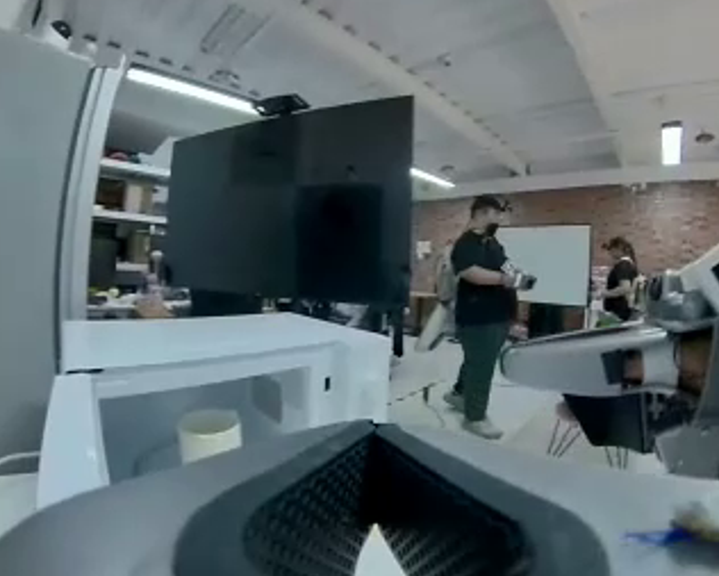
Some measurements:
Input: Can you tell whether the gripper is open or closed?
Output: No, its jaws aren't clearly visible.
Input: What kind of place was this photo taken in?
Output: It looks like an indoor lab or workshop with a brick wall and ceiling lights.
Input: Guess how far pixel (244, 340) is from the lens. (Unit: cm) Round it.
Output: 49
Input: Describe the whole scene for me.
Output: A white microwave-like box stands open in the foreground with a pale cup inside, and a large dark screen is behind it. Further back, two people in dark tops stand near a whiteboard and a brick wall. Part of a robot arm shows on the right, and there are shelves on the left.
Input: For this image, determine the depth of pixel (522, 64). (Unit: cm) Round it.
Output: 231
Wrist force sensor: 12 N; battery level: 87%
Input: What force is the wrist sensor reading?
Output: The wrist force sensor reads 12 N.
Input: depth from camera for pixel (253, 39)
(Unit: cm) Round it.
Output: 214
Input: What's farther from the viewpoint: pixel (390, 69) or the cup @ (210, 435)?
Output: pixel (390, 69)
